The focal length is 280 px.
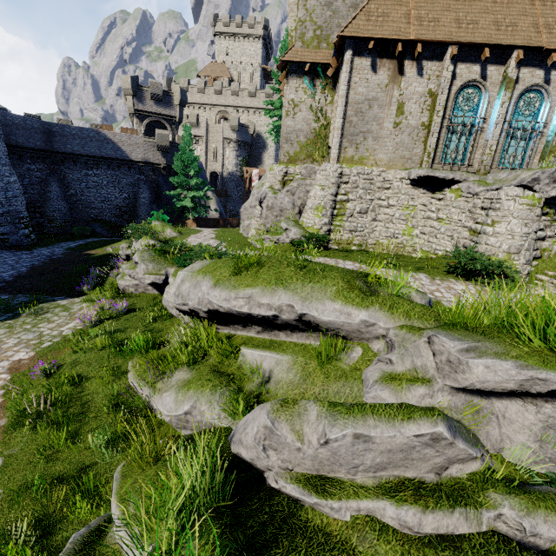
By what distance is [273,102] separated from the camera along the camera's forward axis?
26828 mm

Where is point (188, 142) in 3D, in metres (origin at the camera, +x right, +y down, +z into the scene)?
(-9.13, -13.81, 28.23)

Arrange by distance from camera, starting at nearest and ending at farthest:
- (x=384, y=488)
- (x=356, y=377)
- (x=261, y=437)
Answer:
(x=384, y=488) < (x=261, y=437) < (x=356, y=377)

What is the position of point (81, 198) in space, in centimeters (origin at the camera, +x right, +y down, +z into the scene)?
(-2116, -855, 2989)

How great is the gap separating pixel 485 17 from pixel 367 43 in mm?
5704

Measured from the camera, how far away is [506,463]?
3.54 meters

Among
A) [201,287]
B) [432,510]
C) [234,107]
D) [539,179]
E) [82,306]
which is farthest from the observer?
[234,107]

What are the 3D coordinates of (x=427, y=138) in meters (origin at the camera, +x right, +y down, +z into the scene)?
(7.80, -7.26, 14.47)

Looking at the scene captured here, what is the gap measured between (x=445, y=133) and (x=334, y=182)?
6.31m

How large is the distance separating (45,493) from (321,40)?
72.5ft

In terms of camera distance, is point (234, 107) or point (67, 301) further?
point (234, 107)

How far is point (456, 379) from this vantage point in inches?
151

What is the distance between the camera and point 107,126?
31734mm

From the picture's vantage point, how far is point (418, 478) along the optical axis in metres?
3.07

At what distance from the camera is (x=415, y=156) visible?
1504 centimetres

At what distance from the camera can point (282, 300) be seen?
591cm

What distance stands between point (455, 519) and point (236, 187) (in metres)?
52.0

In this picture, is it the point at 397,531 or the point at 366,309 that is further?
the point at 366,309

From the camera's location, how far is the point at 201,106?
164 feet

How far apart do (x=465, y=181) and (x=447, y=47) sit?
21.9 feet

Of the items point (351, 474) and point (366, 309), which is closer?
point (351, 474)

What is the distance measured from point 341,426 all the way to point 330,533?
1162mm

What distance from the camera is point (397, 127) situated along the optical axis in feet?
48.2
